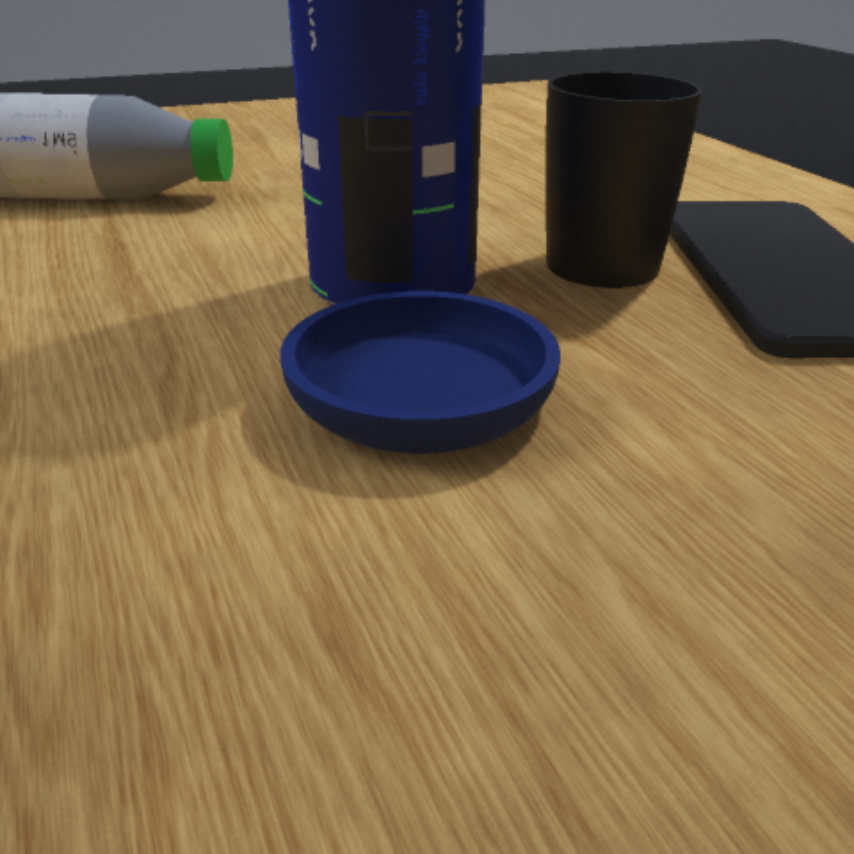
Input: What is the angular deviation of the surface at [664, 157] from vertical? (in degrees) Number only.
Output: 4
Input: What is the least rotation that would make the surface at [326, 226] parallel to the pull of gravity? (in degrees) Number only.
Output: 0
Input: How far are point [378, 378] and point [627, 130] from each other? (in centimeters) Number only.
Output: 13.3
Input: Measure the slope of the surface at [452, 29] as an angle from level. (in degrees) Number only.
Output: 90
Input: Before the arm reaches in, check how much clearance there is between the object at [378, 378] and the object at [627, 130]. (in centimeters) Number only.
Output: 6.6
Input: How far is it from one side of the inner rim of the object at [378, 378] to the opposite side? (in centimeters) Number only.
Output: 7.8
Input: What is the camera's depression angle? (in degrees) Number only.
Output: 32
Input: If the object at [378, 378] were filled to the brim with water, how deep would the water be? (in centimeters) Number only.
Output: 1.2
